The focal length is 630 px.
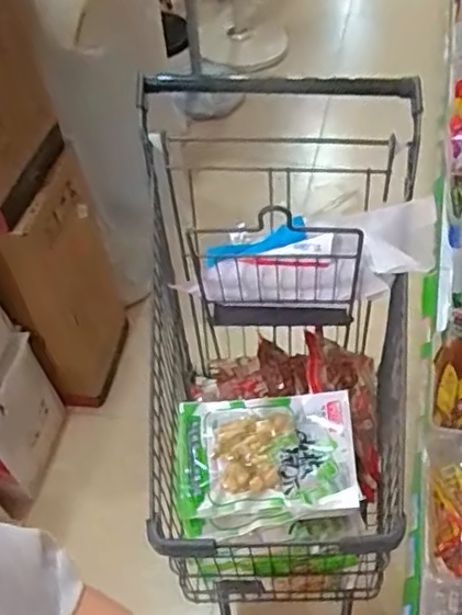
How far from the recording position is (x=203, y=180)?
1.122 metres

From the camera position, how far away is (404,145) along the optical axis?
3.366 feet

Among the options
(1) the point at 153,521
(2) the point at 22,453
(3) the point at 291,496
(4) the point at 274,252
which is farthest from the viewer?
(2) the point at 22,453

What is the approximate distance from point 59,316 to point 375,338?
0.702 metres

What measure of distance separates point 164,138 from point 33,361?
0.677m

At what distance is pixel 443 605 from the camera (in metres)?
1.017

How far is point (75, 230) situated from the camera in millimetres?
1517

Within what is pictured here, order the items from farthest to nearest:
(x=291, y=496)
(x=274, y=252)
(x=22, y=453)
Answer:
(x=22, y=453), (x=274, y=252), (x=291, y=496)

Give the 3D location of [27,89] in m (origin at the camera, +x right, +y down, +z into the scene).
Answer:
(-0.371, -0.397, 1.387)

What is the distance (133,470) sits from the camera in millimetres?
1569

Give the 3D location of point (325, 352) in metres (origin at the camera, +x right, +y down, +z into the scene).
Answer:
(0.163, 0.080, 1.060)

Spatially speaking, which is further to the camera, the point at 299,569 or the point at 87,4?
the point at 87,4

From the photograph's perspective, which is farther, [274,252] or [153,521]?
[274,252]

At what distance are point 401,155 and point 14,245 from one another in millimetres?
741

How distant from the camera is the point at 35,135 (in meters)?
1.417

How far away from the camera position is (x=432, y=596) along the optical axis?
104.2 centimetres

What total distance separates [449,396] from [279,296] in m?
0.540

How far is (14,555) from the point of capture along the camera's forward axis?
1.180 feet

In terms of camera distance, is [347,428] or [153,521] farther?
[347,428]

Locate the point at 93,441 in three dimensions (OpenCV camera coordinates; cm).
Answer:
(-33.9, 34.9, 163.0)

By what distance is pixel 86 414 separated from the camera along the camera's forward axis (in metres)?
1.671

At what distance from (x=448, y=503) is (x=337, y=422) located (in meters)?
0.486

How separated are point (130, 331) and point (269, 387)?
35.14 inches
